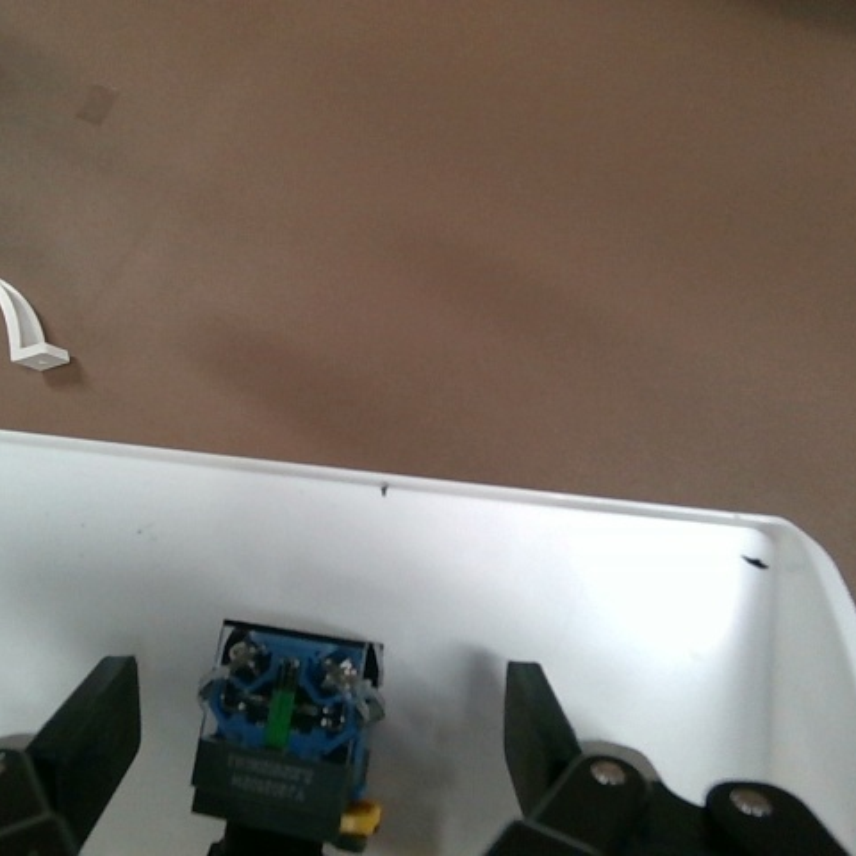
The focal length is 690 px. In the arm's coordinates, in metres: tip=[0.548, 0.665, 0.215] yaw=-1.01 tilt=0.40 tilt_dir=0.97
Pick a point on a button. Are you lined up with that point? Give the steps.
Button: at (318, 732)
Spot straight below the gripper: (328, 681)
Offset right in the picture: about 0.002 m
Offset up in the picture: about -0.008 m
Picture right, in the arm's axes = (cos(yaw), sin(yaw)) = (cos(-1.01), sin(-1.01)) = (0.532, -0.847)
Picture up, in the arm's axes = (-sin(yaw), cos(yaw)) = (0.847, 0.532)
Move = offset right * picture right + offset up * picture up = 0.002 * (0.532, -0.847) + (-0.008) * (0.847, 0.532) = (-0.006, -0.006) m
Goal = tip + move = (0.548, 0.665) + (-0.006, -0.006) = (0.542, 0.659) m
Distance to move = sqrt((-0.006)^2 + (-0.006)^2) = 0.008 m
Lined up (within 0.02 m)? 0.008 < 0.02, so yes
